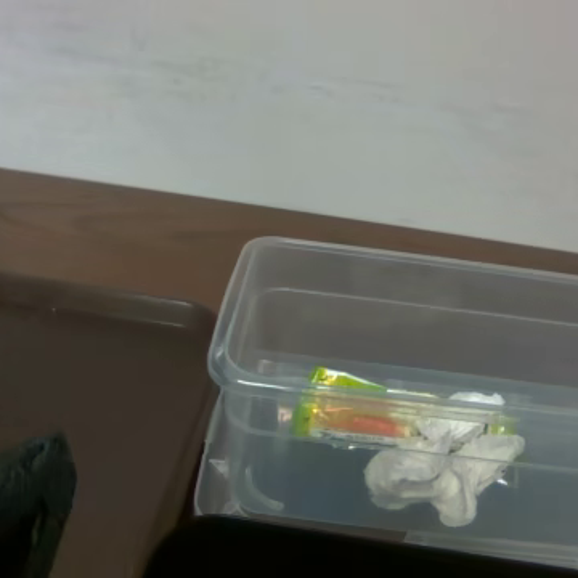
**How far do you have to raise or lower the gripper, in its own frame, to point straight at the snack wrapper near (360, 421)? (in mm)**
Down 83 mm

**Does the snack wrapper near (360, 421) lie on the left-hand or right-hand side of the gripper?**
Right

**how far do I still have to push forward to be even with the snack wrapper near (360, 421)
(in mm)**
119 mm

